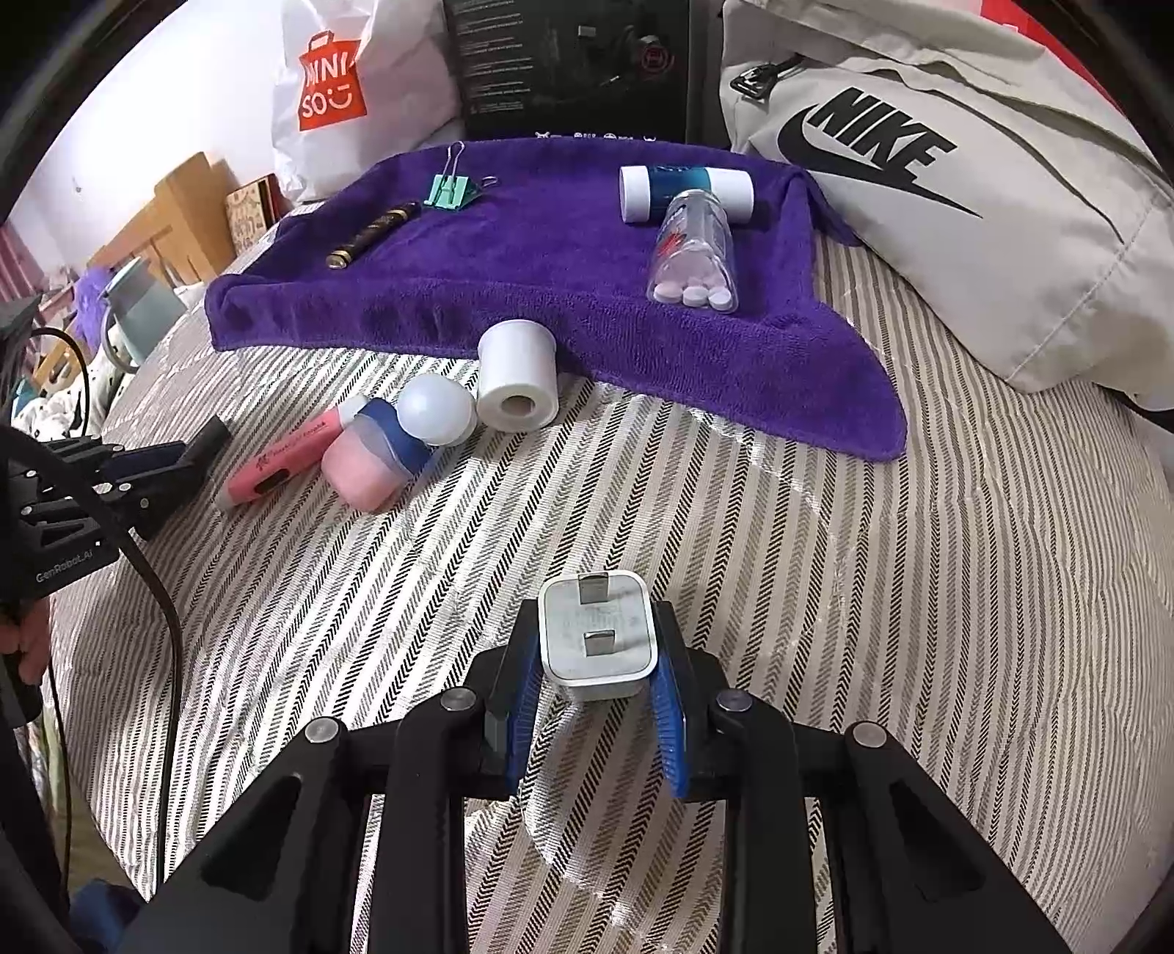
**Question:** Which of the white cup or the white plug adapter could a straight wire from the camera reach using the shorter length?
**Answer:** the white plug adapter

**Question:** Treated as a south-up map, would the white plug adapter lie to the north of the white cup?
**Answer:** yes

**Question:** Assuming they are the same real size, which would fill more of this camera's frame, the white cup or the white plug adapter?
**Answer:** the white plug adapter

